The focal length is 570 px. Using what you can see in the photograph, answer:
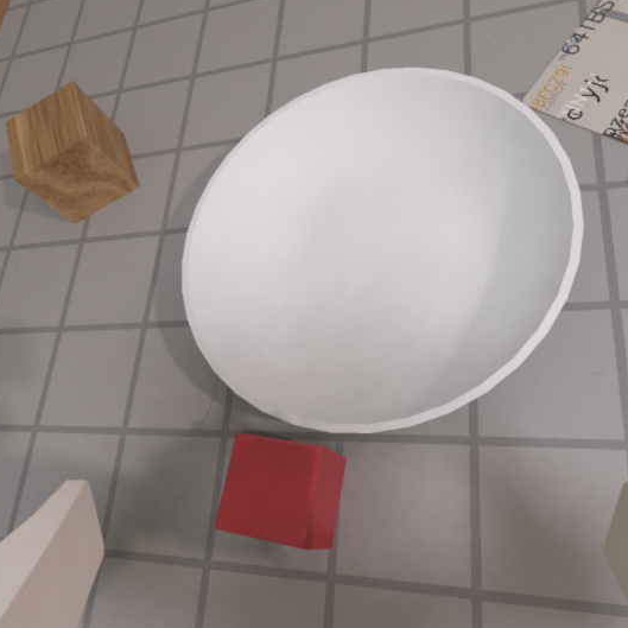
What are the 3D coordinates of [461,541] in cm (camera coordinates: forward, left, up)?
(19.4, -5.0, -7.8)

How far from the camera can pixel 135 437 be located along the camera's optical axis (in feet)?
0.824

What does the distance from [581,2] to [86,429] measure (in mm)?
297

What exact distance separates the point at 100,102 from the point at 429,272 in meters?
0.236

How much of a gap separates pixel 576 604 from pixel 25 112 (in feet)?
1.057

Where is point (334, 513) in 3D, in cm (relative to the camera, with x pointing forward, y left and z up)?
(20.6, -0.7, -7.2)

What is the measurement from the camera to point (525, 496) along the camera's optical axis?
0.633 ft

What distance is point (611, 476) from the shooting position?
0.613 ft

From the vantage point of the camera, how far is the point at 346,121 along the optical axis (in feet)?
0.837

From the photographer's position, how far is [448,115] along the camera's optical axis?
0.238 meters

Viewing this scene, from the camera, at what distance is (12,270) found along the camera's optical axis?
0.316 metres

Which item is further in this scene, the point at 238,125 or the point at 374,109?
the point at 238,125

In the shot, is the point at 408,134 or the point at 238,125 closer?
the point at 408,134

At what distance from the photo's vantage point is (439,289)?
226 millimetres

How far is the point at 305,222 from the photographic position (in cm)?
25.9

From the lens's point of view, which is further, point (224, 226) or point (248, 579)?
point (224, 226)

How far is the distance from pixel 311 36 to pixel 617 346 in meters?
0.220
